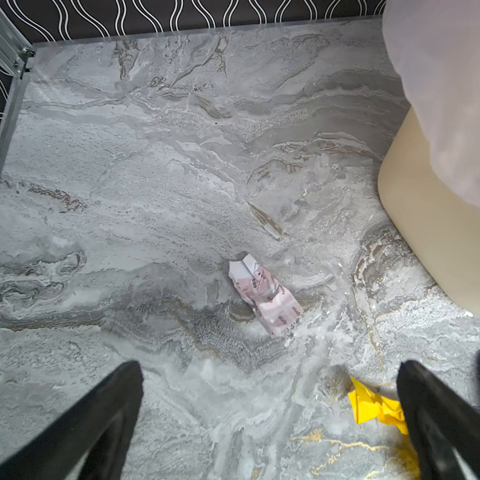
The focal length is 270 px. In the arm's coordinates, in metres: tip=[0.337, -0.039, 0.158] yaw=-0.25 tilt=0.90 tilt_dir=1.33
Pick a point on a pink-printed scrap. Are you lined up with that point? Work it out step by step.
Pink-printed scrap: at (265, 299)
Spot straight below the gripper: (271, 370)
Gap right in the image: about -0.005 m
Gap up in the image: about 0.053 m
Image right, in the arm's axes = (cos(yaw), sin(yaw)) = (cos(-0.25), sin(-0.25)) = (0.969, -0.247)
Image up, in the arm's axes = (-sin(yaw), cos(yaw)) = (0.247, 0.969)
Move = gap right * image right + gap up * image up = -0.005 * (0.969, -0.247) + 0.053 * (0.247, 0.969) = (0.008, 0.053) m
New position = tip + move = (0.337, -0.039) + (0.008, 0.053) = (0.345, 0.014) m
Distance to move = sqrt(0.008^2 + 0.053^2) = 0.054 m
Lined up (within 0.02 m)? 0.054 >= 0.02, so no
